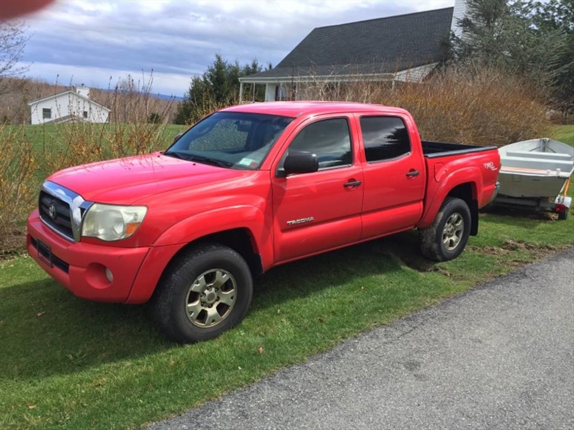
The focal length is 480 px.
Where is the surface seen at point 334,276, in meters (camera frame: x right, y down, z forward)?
(0.54, 0.70, 5.56)

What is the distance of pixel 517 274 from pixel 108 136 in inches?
252

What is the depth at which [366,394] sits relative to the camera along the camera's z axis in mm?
3432

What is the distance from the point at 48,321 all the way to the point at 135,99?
4.54 metres

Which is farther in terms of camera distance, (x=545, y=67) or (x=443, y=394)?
(x=545, y=67)

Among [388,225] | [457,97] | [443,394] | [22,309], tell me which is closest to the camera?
[443,394]

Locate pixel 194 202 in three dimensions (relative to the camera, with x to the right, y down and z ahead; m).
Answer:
(-0.71, -0.10, 3.72)

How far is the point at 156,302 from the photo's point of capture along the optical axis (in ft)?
12.2

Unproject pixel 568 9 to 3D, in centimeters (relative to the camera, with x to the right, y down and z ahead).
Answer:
(1851, -1352, 3181)

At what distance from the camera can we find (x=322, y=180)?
14.9ft

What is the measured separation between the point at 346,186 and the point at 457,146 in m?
3.21

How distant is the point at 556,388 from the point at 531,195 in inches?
230

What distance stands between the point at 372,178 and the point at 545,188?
510cm

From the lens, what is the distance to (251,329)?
4227 mm

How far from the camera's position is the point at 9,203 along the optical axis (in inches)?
245

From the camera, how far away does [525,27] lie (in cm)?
2469

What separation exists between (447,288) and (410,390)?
85.3 inches

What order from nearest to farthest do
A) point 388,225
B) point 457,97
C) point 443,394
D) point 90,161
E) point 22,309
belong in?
point 443,394, point 22,309, point 388,225, point 90,161, point 457,97

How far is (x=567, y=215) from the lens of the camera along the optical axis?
9047 mm

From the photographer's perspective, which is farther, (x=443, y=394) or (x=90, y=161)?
(x=90, y=161)

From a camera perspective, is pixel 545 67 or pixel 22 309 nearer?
pixel 22 309

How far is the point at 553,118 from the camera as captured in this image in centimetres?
2298

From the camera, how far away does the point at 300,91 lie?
13102 millimetres
